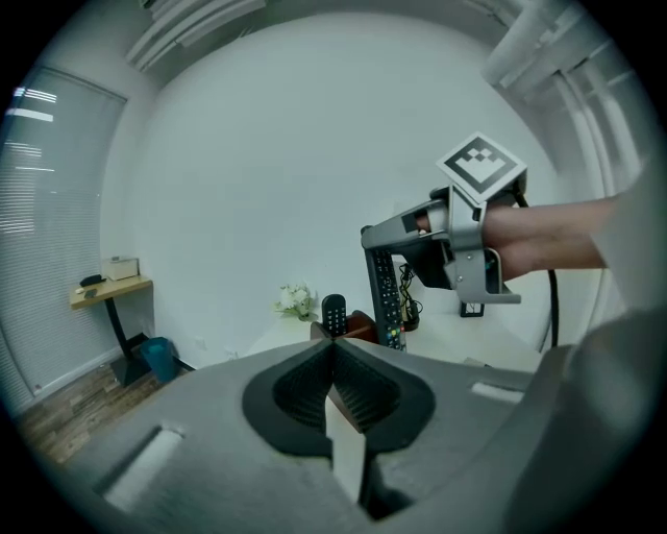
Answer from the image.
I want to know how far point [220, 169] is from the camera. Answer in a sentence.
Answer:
Its depth is about 0.571 m.
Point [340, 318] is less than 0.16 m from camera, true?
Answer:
No.
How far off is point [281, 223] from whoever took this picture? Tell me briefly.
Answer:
Around 0.569 m.
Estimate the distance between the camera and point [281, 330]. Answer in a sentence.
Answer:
I'd say 0.423 m.
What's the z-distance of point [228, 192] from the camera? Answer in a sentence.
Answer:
Its depth is about 0.581 m.
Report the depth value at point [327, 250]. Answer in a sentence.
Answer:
The depth is 0.562 m.
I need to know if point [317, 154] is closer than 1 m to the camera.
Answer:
Yes.
